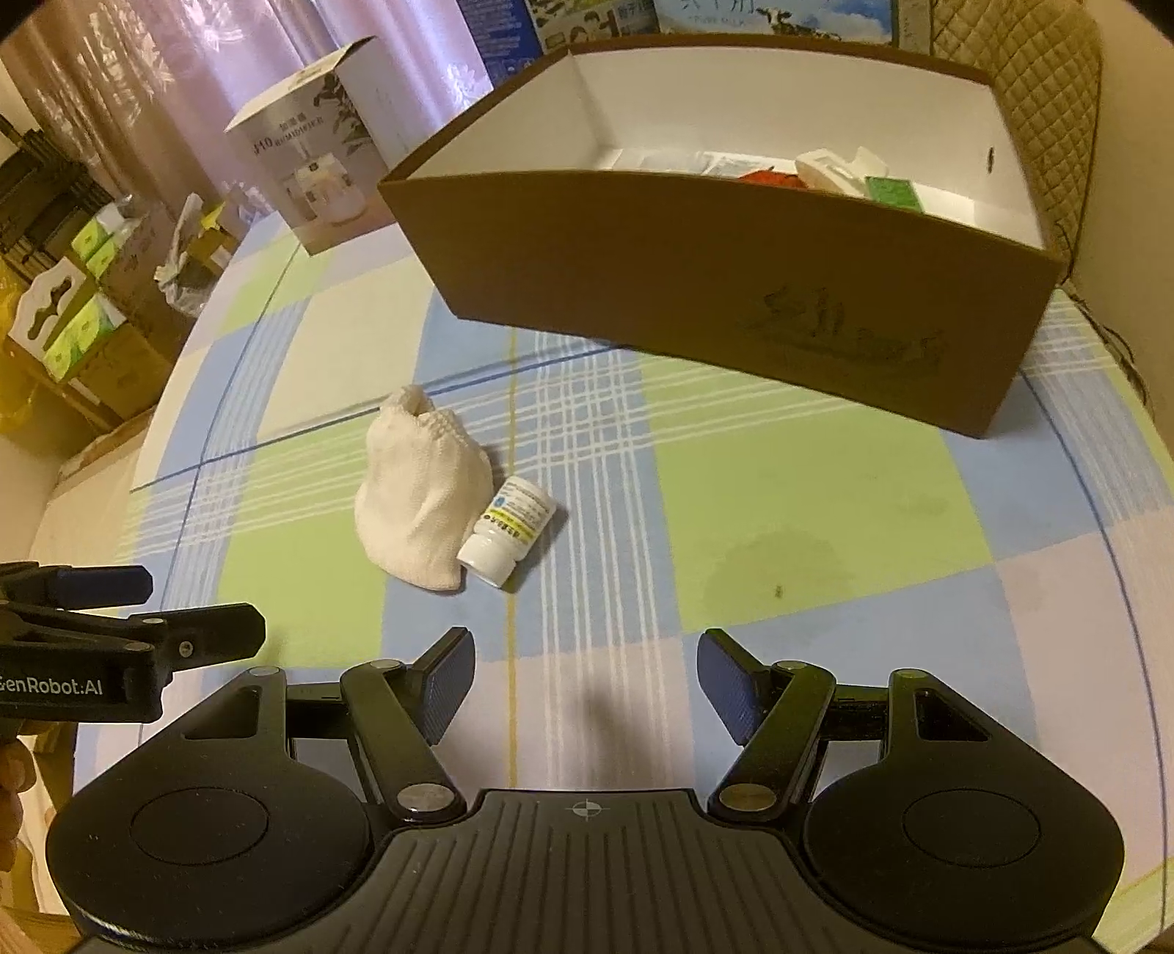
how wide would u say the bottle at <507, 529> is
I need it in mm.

27 millimetres

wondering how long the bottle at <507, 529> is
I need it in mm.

49 millimetres

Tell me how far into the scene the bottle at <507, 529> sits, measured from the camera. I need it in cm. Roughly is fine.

24 centimetres

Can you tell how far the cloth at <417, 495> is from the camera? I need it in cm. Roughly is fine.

25 centimetres

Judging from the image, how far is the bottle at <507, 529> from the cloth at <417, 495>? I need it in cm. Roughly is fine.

5 centimetres

